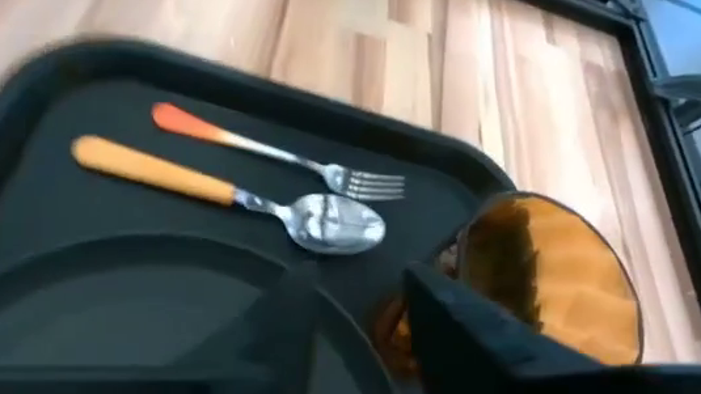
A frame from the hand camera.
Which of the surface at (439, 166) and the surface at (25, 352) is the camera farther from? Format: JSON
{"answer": "surface at (439, 166)"}
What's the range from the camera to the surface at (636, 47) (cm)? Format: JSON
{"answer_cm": 50.4}
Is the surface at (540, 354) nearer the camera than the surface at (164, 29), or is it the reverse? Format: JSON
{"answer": "surface at (540, 354)"}
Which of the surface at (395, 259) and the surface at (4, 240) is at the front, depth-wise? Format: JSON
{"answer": "surface at (4, 240)"}
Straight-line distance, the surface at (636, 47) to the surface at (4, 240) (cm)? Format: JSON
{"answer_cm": 61.9}
